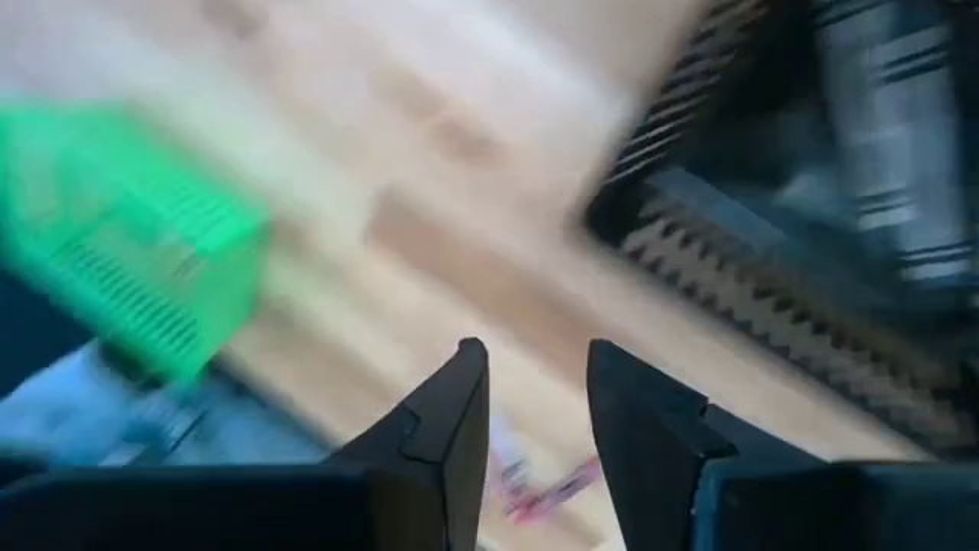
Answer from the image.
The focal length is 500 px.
**Question:** Would the gripper still be short of the green tray at (121,230) after advancing 17 centimeters in the direction it points? Yes or no?
**Answer:** Yes.

**Question:** Along the line the hand is pointing, how far ahead of the fingertips does the black tray at (765,260) lie? Answer in centimeters. Digits only.
**Answer:** 7.9

**Question:** left/right distance from the fingertips to the green tray at (121,230)
Answer in centimeters. Digits only. Positive means right.
**Answer:** -26.8

**Question:** Relative to the hand, does the black tray at (765,260) fall on the left or right?
**Answer:** right

